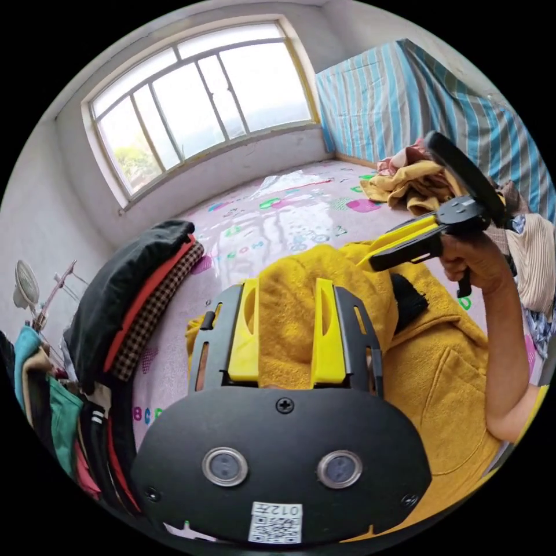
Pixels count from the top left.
Question: From where this photo was taken, how far away is pixel (253, 230), in centimeters? Format: JSON
Answer: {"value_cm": 65.9}

Question: Distance, pixel (178, 162) to pixel (183, 280), in centimeters? Format: JSON
Answer: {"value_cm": 175.0}

Question: Give the depth of pixel (178, 162) relative to the camera. I need it in centimeters. Format: JSON
Answer: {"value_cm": 131.9}

